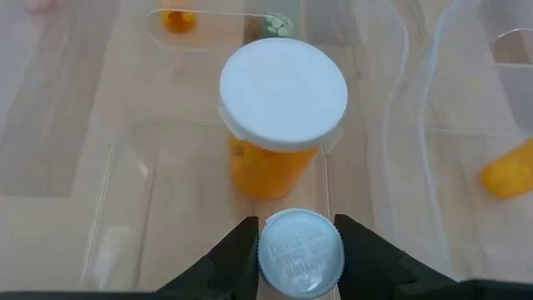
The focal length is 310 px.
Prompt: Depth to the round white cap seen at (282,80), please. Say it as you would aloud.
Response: eleven centimetres

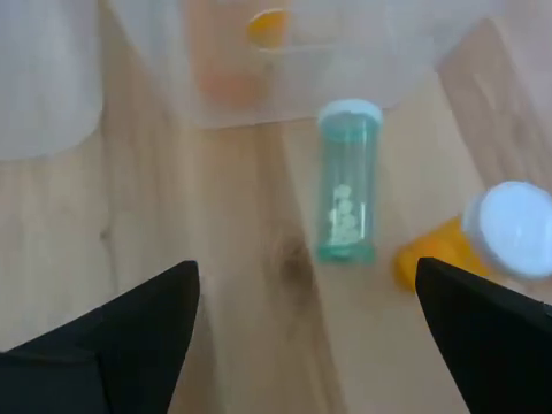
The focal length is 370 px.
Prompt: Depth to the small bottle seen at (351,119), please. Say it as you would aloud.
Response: sixteen centimetres

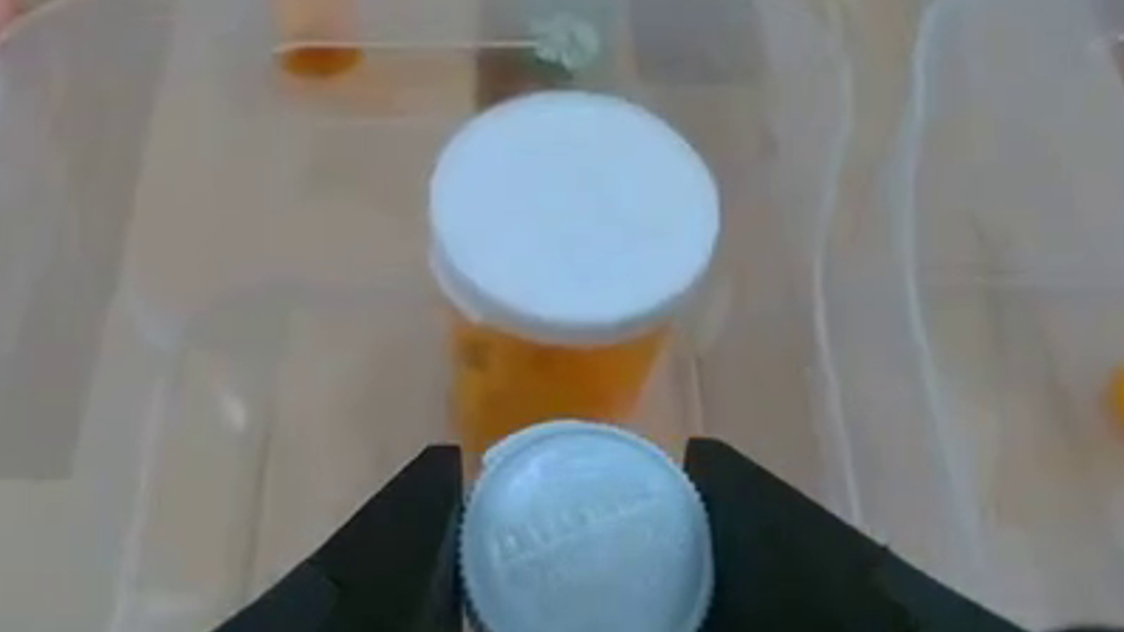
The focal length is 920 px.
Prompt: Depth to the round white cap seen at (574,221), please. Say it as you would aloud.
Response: fourteen centimetres

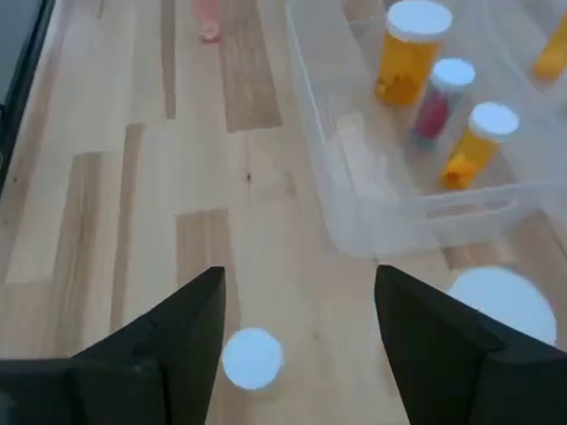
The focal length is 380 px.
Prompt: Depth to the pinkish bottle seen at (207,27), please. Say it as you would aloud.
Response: thirty-seven centimetres

